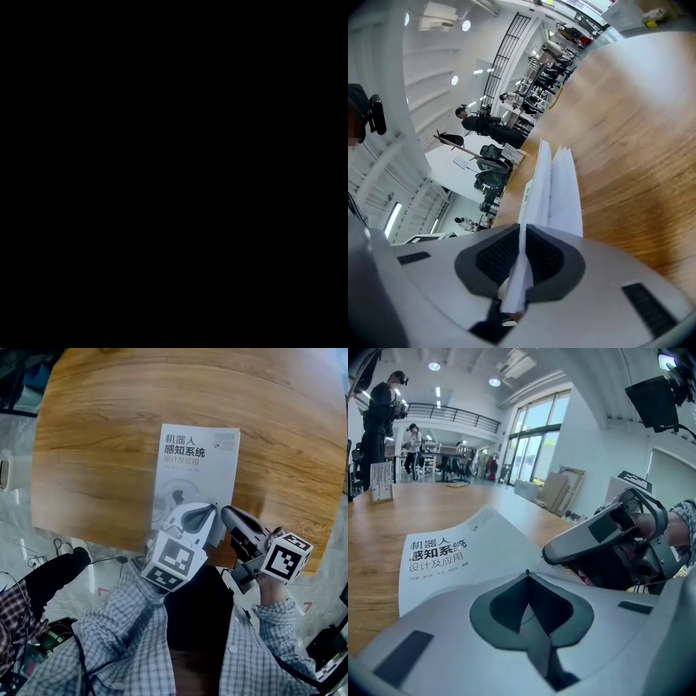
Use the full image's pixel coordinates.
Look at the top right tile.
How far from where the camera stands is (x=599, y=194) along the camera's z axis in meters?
0.103

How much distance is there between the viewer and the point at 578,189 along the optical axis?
0.448ft

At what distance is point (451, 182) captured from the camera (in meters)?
2.862

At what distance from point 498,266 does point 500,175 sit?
973mm

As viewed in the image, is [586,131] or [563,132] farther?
[563,132]

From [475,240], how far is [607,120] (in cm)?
22.7

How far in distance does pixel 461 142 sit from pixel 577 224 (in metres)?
1.323

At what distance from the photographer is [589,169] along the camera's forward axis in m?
0.134

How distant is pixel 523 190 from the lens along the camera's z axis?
36.9 centimetres

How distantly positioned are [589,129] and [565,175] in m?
0.100

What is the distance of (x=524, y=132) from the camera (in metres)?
3.610

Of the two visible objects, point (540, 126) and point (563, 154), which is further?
point (540, 126)

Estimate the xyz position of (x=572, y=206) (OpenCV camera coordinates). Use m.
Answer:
(0.070, 0.046, 0.132)

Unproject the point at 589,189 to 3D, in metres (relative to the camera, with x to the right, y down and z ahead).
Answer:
(0.088, 0.021, 0.119)

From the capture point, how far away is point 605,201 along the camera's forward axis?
92 millimetres

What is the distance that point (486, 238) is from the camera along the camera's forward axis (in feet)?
0.227

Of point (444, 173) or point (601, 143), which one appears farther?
point (444, 173)
